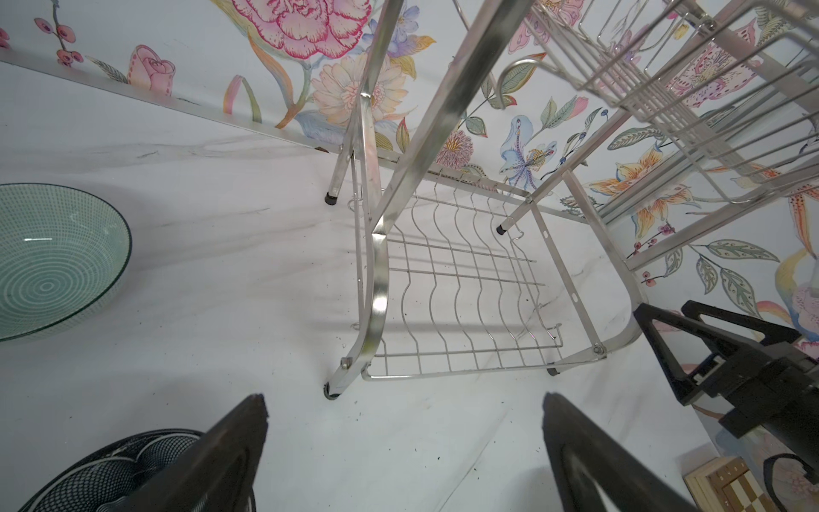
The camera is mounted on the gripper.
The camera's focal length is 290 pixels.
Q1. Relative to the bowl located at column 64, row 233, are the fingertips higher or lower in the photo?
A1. The fingertips are lower in the photo.

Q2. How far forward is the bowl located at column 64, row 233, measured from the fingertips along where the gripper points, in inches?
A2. It's 5.9 in.

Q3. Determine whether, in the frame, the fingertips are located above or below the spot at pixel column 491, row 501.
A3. In the frame, the fingertips are above the spot at pixel column 491, row 501.

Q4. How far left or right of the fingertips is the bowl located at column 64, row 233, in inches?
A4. About 10.5 in to the left.

